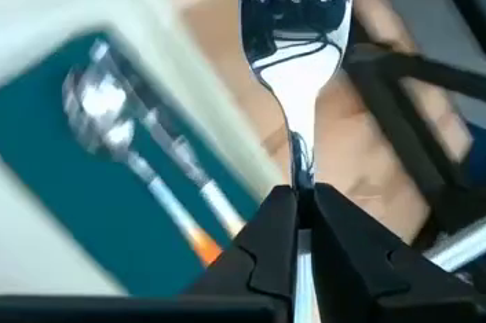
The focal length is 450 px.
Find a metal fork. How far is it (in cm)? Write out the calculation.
Pixel: (295, 21)
Edge pixels: (241, 30), (347, 42)
Apparent span = √((347 - 241)² + (42 - 30)²) = 107 px
Real span ≈ 2.7 cm
Distance from the camera = focal length · real span / apparent span = 450 · 2.7 / 107 = 11.4 cm
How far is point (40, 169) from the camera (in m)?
0.296
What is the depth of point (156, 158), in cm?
35.1
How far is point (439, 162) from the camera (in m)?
0.566
